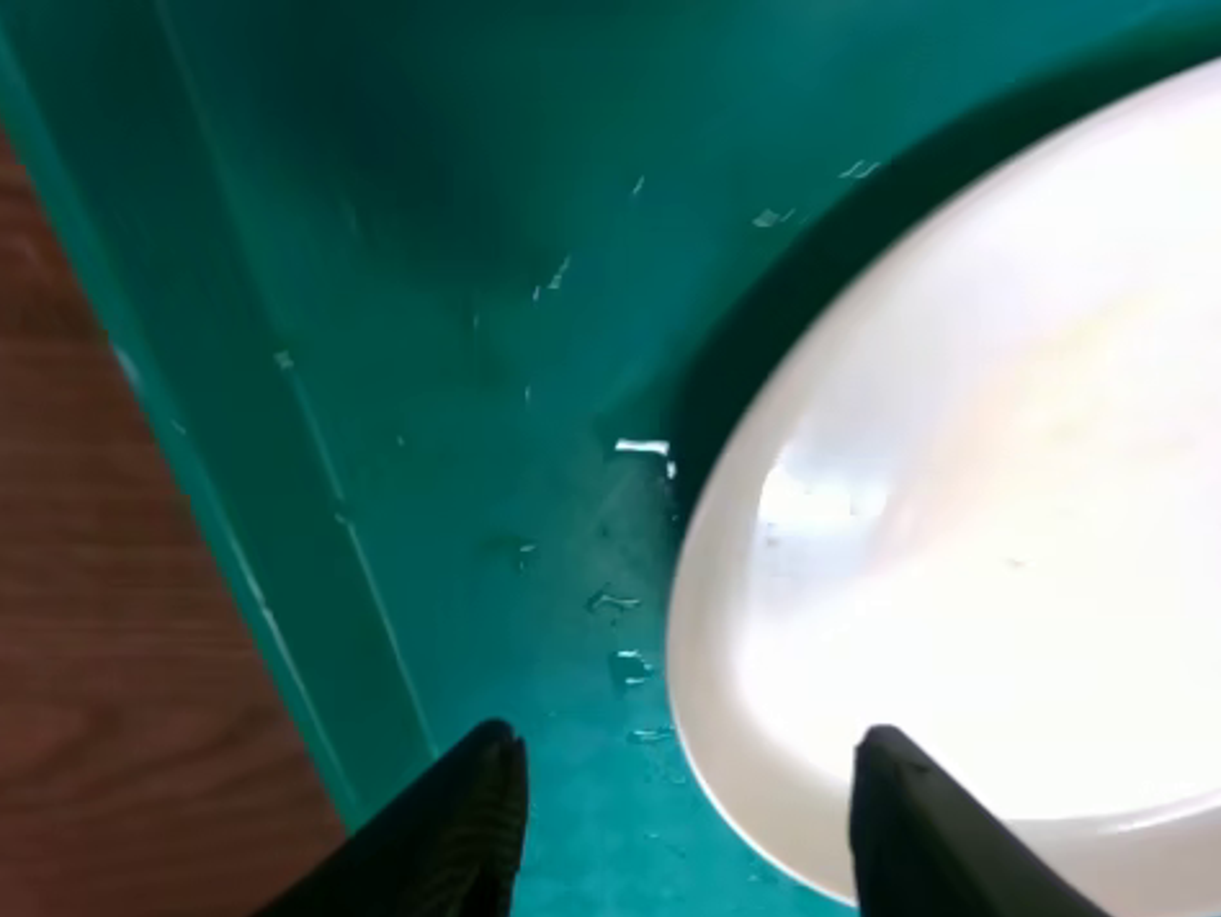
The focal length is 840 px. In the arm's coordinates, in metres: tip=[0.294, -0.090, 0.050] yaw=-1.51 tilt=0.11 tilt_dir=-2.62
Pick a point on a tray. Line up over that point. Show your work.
Tray: pixel (400, 387)
Going straight down, the gripper lands at: (666, 491)
Offset right in the image ≈ -0.042 m
Offset up in the image ≈ 0.021 m
Image right, in the arm's axes = (cos(yaw), sin(yaw)) = (cos(-1.51), sin(-1.51)) = (0.061, -0.998)
Image up, in the arm's axes = (-sin(yaw), cos(yaw)) = (0.998, 0.061)
Move = offset right × image right + offset up × image up = -0.042 × (0.061, -0.998) + 0.021 × (0.998, 0.061) = (0.018, 0.043) m
New position = tip + move = (0.294, -0.090) + (0.018, 0.043) = (0.312, -0.047) m
Length of the move = √(0.018² + 0.043²) = 0.047 m
Lined up before moving (within 0.02 m)? 0.047 ≥ 0.02, so no
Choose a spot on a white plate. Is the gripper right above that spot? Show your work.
White plate: pixel (1098, 516)
Going straight down, the gripper lands at: (666, 491)
Offset right in the image ≈ 0.070 m
Offset up in the image ≈ 0.001 m
Image right, in the arm's axes = (cos(yaw), sin(yaw)) = (cos(-1.51), sin(-1.51)) = (0.061, -0.998)
Image up, in the arm's axes = (-sin(yaw), cos(yaw)) = (0.998, 0.061)
Move = offset right × image right + offset up × image up = 0.070 × (0.061, -0.998) + 0.001 × (0.998, 0.061) = (0.005, -0.070) m
New position = tip + move = (0.294, -0.090) + (0.005, -0.070) = (0.299, -0.160) m
Length of the move = √(0.005² + (-0.070)²) = 0.070 m
Lined up (within 0.02 m)? 0.070 ≥ 0.02, so no
